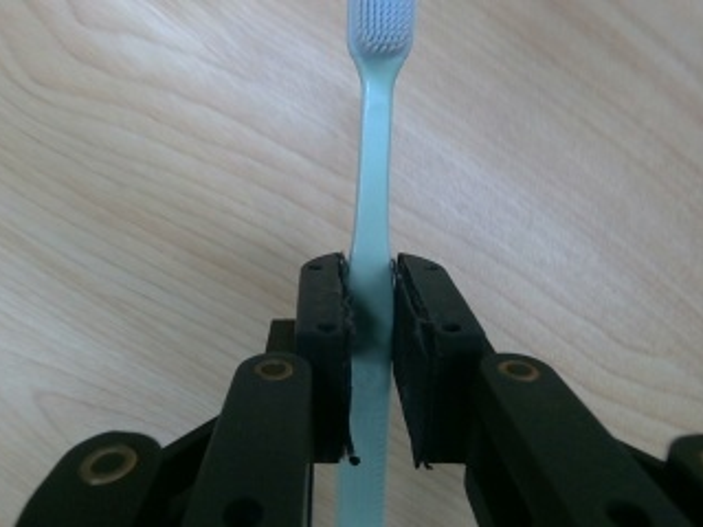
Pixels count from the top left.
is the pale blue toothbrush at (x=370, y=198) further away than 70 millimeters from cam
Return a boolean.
true

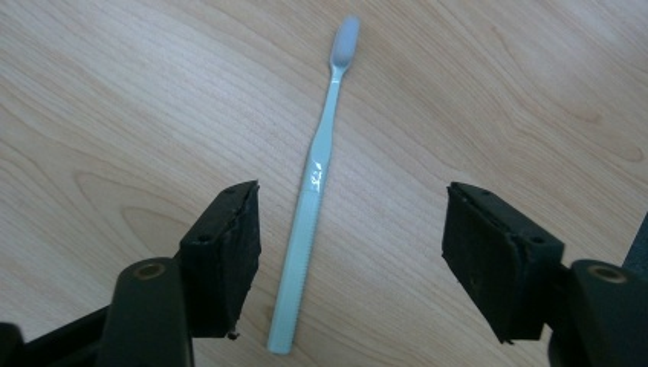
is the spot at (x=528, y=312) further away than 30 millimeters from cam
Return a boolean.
true

